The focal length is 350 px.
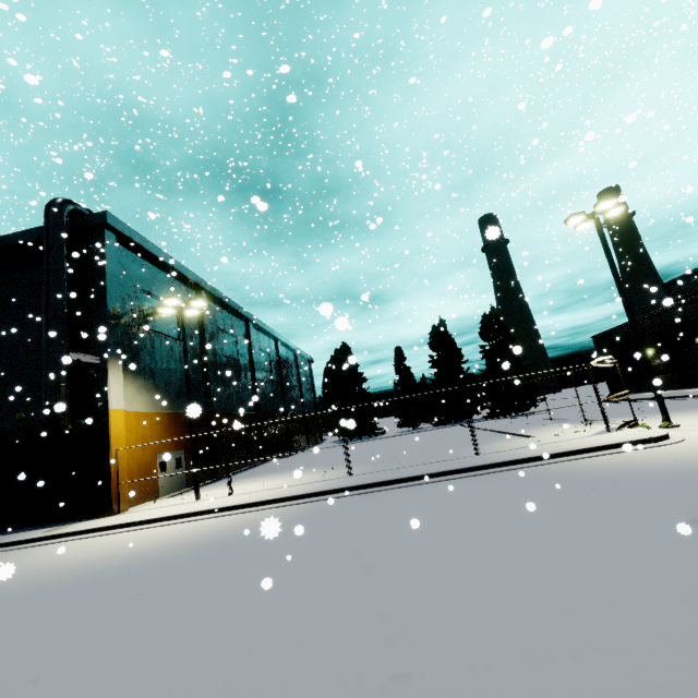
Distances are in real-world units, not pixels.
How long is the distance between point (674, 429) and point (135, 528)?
21.7 metres

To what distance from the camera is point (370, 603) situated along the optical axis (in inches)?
197

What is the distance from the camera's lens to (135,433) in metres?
19.3

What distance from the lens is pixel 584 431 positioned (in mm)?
16344

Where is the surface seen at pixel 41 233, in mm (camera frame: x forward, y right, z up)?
(19172, -16865, 6321)

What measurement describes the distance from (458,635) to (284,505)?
985cm

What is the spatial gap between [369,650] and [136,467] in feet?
62.9

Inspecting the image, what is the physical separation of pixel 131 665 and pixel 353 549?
158 inches

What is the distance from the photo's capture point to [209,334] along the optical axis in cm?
2908

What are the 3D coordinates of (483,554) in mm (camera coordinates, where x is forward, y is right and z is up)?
(5953, 2298, -3507)

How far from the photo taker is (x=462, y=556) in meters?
6.01

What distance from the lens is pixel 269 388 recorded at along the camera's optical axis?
4288cm

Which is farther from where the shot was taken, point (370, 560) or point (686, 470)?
point (686, 470)

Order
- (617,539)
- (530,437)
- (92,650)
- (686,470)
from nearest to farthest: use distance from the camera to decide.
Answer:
(92,650) < (617,539) < (686,470) < (530,437)

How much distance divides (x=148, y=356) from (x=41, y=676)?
19.3 m

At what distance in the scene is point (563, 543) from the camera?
19.1ft

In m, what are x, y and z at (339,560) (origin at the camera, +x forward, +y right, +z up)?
(6.82, -0.18, -4.12)

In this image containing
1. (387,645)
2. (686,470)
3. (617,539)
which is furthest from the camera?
(686,470)

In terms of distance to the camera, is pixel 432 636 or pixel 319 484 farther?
pixel 319 484

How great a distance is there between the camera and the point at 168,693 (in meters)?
3.87

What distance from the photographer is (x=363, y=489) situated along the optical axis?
12.9 meters

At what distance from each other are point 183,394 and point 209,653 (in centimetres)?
2236

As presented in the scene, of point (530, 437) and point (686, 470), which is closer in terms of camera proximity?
point (686, 470)
